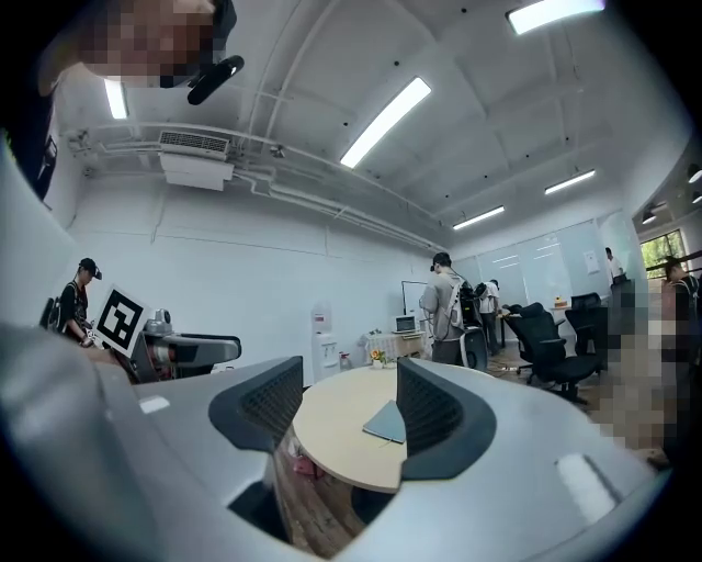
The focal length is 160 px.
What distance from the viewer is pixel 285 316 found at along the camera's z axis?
219.4cm

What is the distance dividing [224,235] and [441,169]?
13.038 feet

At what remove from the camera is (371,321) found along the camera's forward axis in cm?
298.2

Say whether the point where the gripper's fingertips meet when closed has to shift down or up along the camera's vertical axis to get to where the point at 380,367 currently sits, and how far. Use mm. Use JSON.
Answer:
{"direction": "down", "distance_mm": 558}

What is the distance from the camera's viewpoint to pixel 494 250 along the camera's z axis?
11.378ft

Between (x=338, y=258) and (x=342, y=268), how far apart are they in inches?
7.50

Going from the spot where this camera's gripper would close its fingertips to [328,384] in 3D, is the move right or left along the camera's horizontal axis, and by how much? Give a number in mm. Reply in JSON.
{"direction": "left", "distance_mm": 120}

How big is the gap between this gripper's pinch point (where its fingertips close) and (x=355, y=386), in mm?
899

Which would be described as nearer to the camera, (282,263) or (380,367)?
(380,367)

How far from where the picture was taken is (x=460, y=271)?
4.229m

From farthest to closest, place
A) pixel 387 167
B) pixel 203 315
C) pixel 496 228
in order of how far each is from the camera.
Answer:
pixel 496 228
pixel 387 167
pixel 203 315

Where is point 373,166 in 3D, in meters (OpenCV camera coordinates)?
(0.435, -2.100, 2.745)

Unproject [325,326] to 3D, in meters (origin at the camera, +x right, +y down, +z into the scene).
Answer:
(-0.353, 0.680, 2.260)

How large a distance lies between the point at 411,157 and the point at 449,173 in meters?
0.982

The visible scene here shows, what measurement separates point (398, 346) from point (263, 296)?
78.89 inches

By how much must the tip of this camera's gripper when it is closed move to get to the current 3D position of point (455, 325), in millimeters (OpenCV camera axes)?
(935, 363, 1179)

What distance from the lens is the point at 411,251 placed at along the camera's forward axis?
428.2 cm

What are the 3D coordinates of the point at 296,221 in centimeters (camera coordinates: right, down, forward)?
(-88.3, -94.1, 257.7)

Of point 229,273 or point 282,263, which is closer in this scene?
point 229,273

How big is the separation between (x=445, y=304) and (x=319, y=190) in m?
2.678

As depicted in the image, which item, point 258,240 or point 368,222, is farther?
point 368,222

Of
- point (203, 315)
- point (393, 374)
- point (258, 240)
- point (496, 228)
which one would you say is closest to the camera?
point (393, 374)

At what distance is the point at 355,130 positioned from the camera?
190.2 centimetres

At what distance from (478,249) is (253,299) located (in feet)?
17.072

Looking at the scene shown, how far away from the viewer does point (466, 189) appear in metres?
3.126

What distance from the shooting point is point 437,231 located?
447.8 centimetres

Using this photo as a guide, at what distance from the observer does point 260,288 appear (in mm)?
2080
